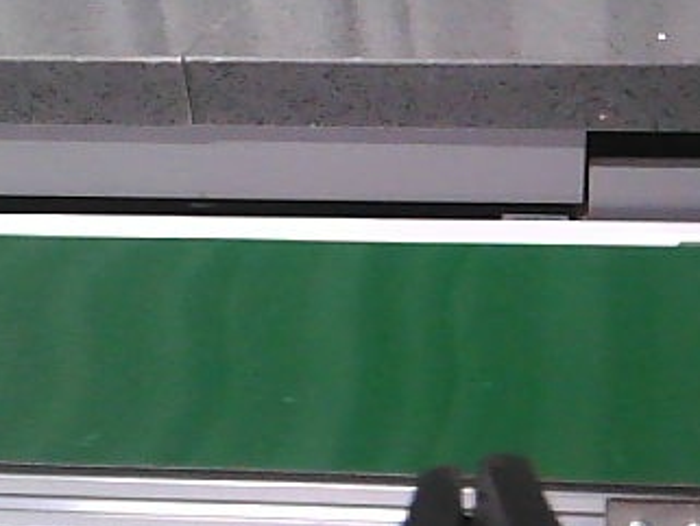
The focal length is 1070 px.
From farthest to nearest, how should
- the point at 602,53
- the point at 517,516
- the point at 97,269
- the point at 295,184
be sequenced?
the point at 295,184
the point at 602,53
the point at 97,269
the point at 517,516

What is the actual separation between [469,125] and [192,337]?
0.843 feet

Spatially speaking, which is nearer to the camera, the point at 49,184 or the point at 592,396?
the point at 592,396

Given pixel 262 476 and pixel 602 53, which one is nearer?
pixel 262 476

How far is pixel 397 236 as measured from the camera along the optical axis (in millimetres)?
602

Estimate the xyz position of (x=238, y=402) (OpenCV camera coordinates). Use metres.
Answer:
(-0.034, 0.043, 0.341)

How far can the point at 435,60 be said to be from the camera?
57.5 cm

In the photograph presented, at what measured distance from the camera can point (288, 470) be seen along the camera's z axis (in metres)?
0.310

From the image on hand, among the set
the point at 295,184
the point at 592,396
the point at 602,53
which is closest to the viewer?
the point at 592,396

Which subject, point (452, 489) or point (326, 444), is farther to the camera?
point (326, 444)

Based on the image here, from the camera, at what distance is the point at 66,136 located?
64.1 centimetres

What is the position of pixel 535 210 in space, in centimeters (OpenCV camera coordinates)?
(10.8, -3.1, 61.9)

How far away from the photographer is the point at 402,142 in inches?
23.96

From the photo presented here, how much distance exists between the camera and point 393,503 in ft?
0.996

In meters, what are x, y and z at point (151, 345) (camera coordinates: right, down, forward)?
(-0.067, 0.028, 0.376)

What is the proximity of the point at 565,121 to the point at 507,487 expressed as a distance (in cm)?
48.6

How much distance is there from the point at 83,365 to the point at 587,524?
17.4cm

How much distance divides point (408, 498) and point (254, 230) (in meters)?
0.340

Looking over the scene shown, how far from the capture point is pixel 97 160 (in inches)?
25.45

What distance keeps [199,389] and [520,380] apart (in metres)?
0.102

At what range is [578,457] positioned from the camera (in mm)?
303

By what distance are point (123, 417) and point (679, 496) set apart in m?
0.167

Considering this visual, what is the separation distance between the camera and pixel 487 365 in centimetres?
34.9
